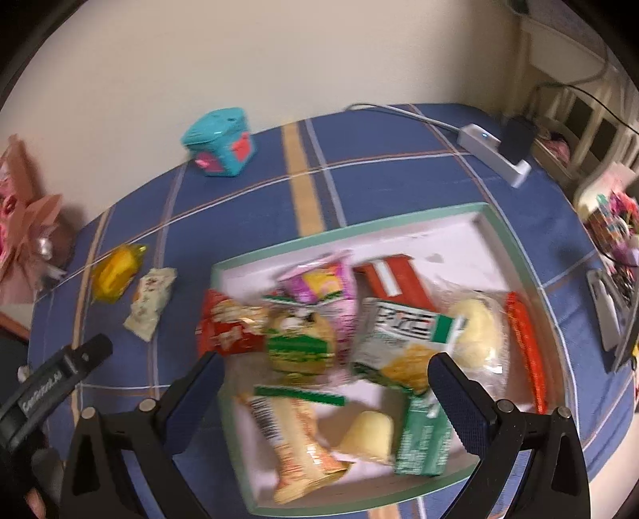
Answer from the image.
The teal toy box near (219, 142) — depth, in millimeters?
261
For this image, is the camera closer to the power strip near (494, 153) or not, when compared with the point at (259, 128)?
Yes
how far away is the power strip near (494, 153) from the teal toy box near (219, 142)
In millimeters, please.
377
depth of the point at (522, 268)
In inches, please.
7.2
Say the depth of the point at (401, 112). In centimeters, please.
34.0
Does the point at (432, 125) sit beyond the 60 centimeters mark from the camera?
No
